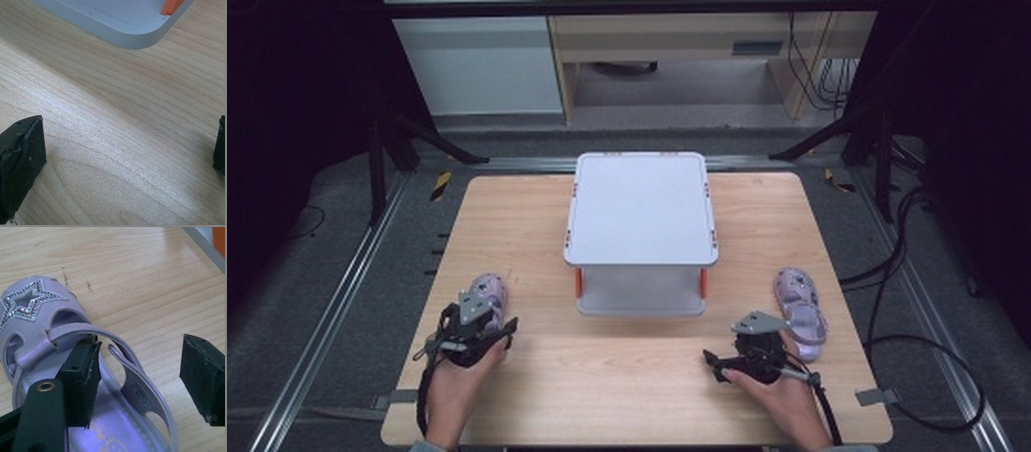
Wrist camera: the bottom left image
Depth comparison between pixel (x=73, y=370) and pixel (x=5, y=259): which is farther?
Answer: Pixel (x=5, y=259), I'd say.
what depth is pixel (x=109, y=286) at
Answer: The camera is 19.9 cm from pixel (x=109, y=286).
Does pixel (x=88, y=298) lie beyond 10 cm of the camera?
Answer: yes
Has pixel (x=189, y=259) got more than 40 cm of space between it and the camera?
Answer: no
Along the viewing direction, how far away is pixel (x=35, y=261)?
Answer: The camera is 22.9 cm from pixel (x=35, y=261).
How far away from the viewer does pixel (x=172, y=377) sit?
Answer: It's about 14.8 cm away.
